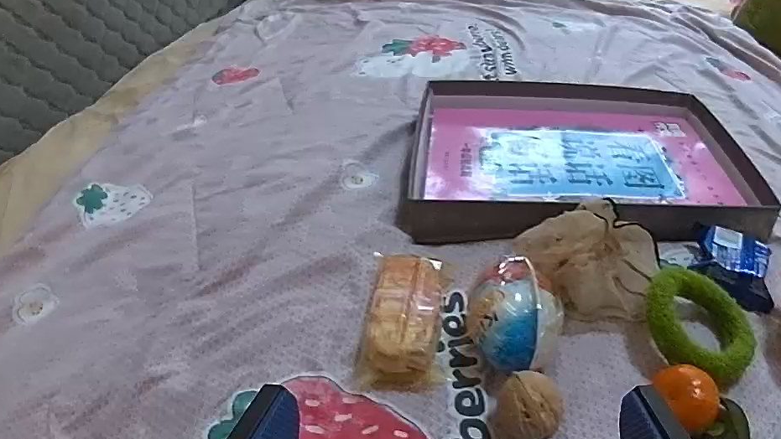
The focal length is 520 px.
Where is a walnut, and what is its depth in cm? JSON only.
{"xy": [528, 405], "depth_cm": 23.4}
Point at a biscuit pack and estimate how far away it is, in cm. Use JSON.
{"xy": [399, 322], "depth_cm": 27.8}
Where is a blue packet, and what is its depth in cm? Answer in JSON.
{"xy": [737, 262], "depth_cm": 31.4}
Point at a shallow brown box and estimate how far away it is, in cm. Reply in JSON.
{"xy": [438, 217], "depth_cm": 36.5}
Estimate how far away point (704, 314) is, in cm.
30.0
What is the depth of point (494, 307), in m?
0.263
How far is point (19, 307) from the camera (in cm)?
27.8
